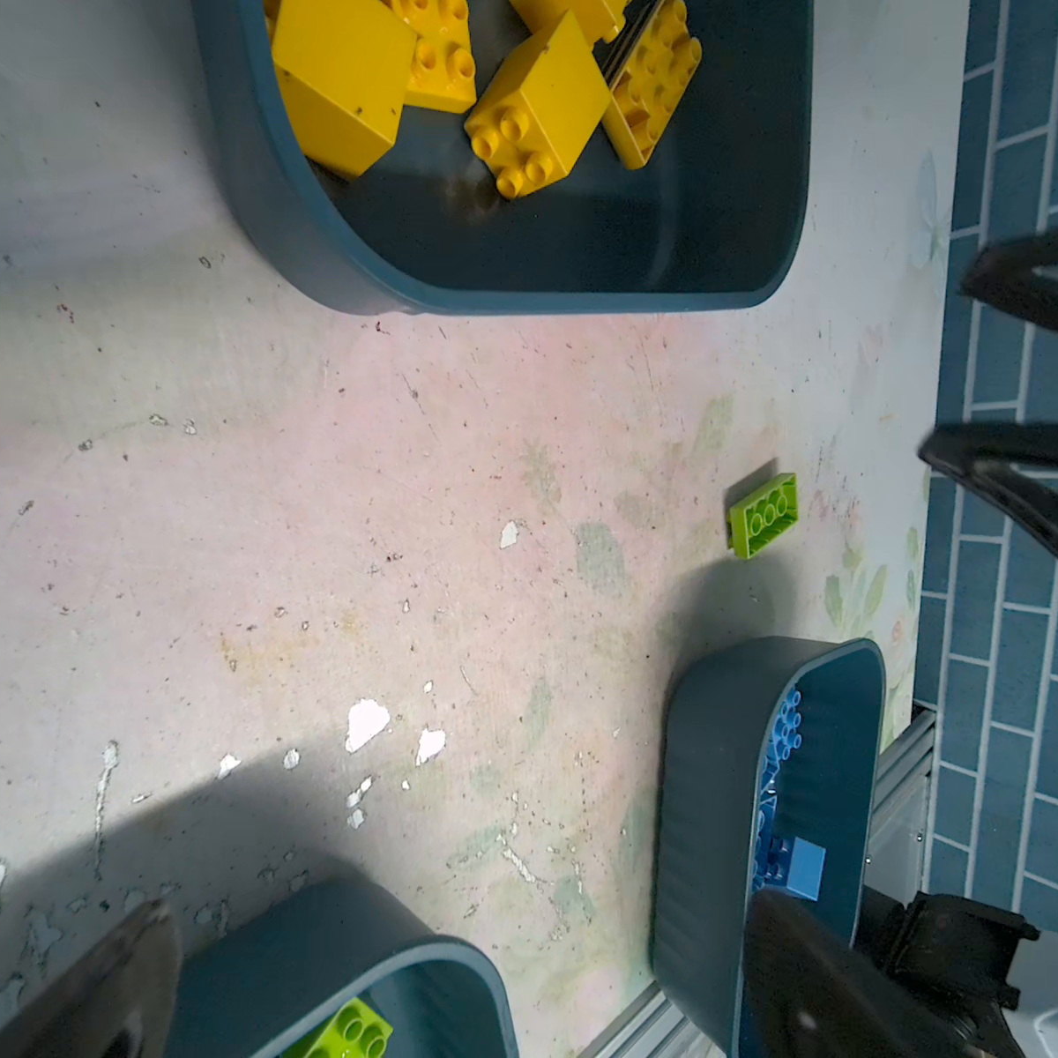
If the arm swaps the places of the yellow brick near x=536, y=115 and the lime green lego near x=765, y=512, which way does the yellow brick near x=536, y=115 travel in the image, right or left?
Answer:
right
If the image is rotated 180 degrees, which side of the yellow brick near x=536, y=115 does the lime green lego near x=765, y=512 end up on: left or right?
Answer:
left
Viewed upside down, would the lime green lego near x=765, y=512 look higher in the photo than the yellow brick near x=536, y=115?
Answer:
yes
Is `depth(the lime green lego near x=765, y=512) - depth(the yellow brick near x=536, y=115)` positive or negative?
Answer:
positive
